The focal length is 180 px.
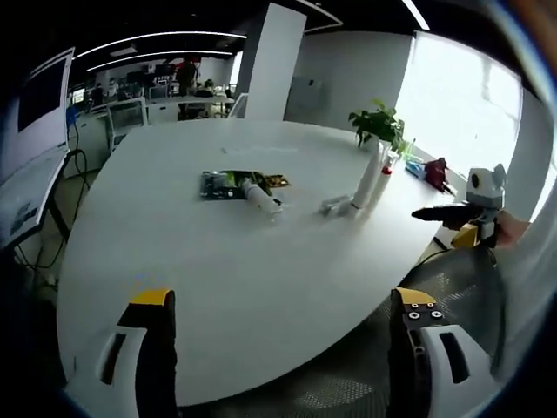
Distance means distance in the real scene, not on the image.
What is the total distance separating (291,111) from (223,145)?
11.208 ft

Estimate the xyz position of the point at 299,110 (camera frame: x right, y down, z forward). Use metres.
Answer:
(0.352, -1.965, 3.290)

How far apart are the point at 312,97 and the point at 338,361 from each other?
11.885ft

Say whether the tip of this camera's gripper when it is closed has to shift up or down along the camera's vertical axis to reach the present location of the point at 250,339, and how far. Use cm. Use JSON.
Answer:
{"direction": "down", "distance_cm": 10.0}

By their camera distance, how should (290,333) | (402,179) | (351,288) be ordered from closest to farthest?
(290,333) < (351,288) < (402,179)

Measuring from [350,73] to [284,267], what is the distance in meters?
3.25

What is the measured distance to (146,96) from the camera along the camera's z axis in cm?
259.9

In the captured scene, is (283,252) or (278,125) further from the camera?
(278,125)

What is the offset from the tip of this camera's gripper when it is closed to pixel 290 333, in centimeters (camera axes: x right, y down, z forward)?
(1.2, 10.0, 6.1)

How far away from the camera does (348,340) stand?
18.5 cm

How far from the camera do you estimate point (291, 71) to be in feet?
8.09

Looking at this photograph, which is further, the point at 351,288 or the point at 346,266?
the point at 346,266

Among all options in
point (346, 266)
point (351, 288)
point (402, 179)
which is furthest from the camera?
point (402, 179)

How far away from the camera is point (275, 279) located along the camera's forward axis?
24.7cm

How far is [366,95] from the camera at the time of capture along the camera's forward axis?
2189mm

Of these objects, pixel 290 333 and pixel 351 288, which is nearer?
pixel 290 333

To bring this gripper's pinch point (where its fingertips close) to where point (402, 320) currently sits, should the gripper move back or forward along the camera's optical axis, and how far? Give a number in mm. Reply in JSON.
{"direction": "back", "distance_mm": 63}

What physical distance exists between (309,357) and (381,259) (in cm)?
23.5

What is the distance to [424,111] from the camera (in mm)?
1598

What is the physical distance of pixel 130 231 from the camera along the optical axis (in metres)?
0.24

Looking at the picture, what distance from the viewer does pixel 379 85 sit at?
1964mm

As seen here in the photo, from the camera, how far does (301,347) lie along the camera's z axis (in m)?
0.17

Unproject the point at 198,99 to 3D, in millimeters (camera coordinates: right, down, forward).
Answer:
(-1190, -1559, 2103)

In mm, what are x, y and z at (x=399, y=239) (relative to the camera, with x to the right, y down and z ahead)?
(281, 74, 374)

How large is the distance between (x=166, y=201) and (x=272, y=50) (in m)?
2.99

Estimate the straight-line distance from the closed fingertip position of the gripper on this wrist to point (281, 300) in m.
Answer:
0.12

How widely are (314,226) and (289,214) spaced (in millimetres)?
57
